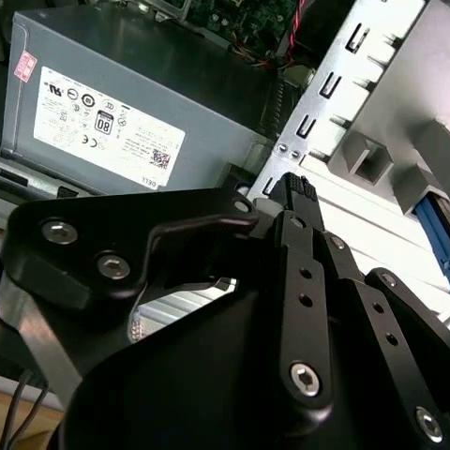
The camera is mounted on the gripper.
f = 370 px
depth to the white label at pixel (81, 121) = 200 mm
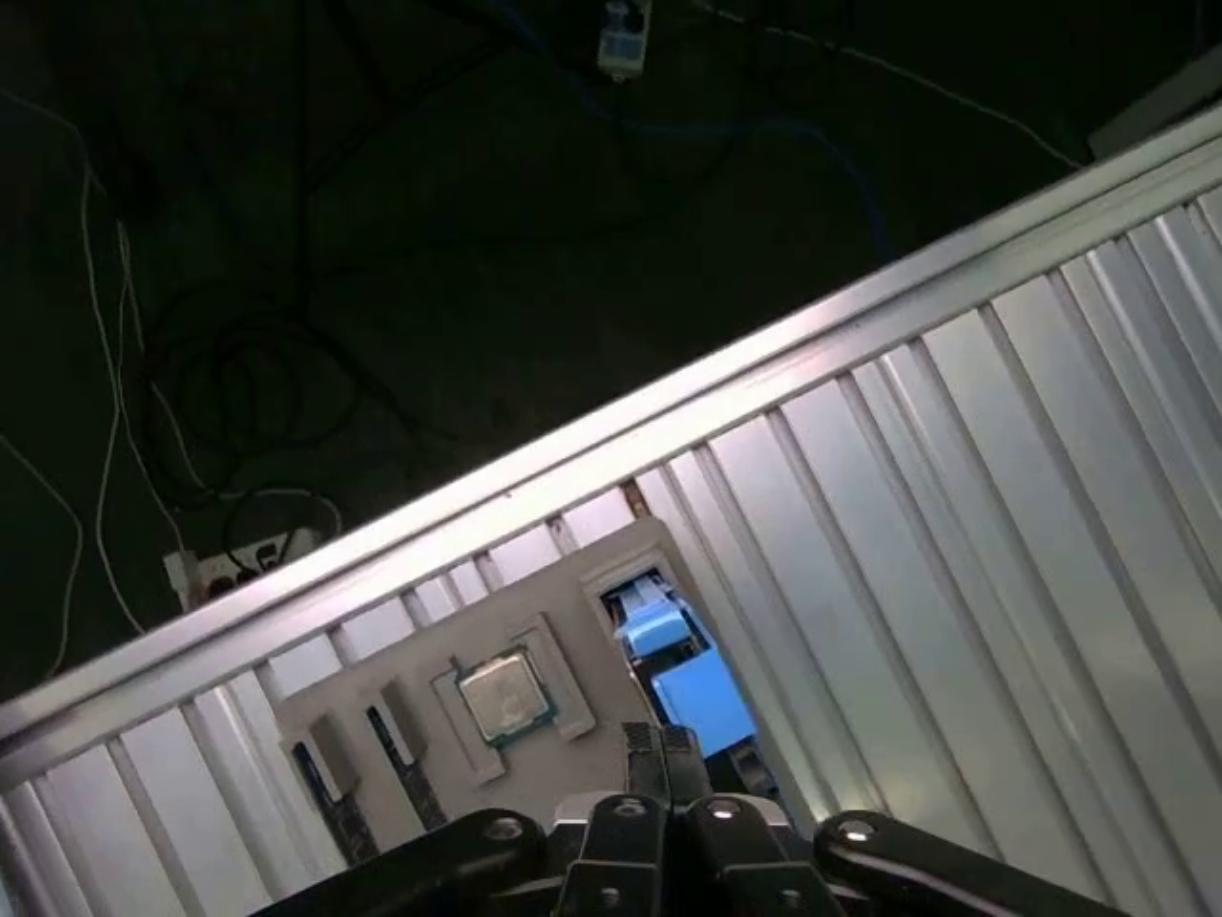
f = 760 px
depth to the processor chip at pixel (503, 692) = 347 mm
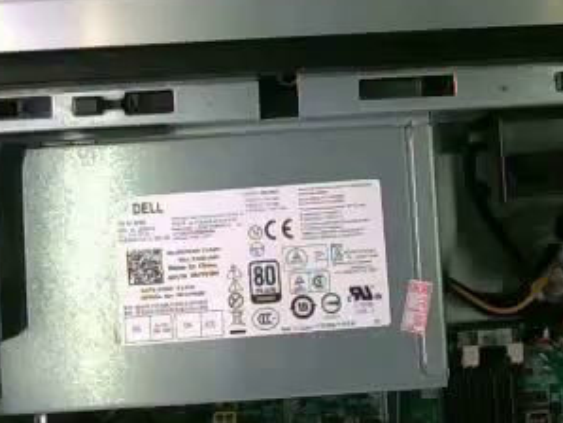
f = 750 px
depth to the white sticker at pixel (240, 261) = 215 mm
